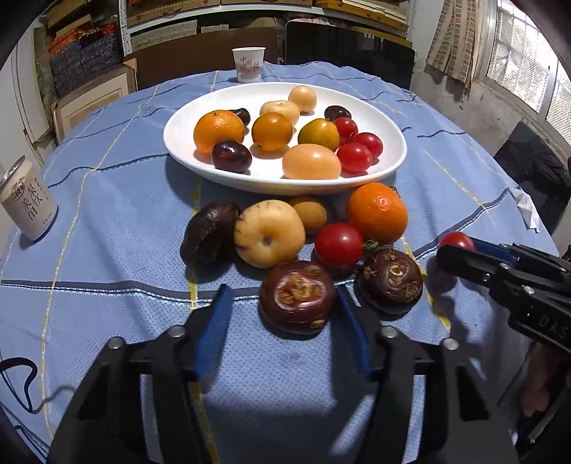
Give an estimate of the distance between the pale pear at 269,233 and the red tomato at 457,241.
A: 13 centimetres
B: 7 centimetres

A

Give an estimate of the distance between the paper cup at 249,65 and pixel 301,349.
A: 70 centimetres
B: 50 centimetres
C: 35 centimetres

B

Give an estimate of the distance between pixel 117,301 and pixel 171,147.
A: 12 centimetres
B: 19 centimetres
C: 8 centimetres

A

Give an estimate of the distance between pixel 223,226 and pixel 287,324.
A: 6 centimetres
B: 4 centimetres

A

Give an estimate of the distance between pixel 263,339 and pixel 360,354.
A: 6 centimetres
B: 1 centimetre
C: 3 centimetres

A

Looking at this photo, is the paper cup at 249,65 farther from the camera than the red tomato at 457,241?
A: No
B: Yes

B

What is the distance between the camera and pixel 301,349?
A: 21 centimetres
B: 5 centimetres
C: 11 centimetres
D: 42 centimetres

C

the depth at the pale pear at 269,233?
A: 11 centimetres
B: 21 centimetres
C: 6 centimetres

A

